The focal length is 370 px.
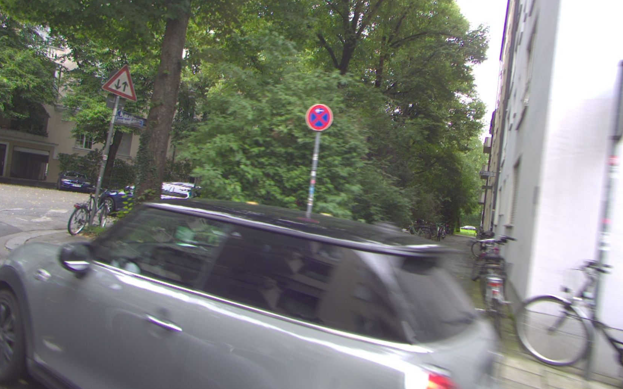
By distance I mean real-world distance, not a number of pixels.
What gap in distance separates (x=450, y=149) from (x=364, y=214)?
33897 mm

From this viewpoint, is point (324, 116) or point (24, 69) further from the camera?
point (24, 69)

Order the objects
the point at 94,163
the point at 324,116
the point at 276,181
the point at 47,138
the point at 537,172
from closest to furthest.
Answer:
1. the point at 537,172
2. the point at 324,116
3. the point at 276,181
4. the point at 94,163
5. the point at 47,138

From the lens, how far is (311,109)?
6.87 meters

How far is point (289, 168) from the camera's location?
646 cm

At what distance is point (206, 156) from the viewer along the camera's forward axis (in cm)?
634

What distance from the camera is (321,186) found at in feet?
21.6

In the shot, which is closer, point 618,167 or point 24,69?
point 618,167

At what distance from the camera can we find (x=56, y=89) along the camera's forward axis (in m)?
29.9

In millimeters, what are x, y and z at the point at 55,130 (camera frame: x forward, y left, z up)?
(33001, 22288, 5328)

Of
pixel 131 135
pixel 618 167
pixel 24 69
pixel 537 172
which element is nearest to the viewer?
pixel 618 167

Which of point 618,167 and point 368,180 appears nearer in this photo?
point 618,167

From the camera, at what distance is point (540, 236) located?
168 inches

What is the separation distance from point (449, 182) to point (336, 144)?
41.4m

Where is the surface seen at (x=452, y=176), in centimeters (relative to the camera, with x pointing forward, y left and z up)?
(4033, -1530, 189)

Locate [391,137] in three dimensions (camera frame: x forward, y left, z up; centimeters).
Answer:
(1313, -282, 193)

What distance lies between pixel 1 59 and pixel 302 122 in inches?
993

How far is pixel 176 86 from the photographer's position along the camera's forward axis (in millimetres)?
9438

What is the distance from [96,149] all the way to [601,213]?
38.4 metres

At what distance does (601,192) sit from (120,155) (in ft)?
125

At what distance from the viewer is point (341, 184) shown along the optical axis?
702cm

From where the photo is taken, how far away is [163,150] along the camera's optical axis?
9.23 m

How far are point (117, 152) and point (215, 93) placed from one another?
3254 centimetres
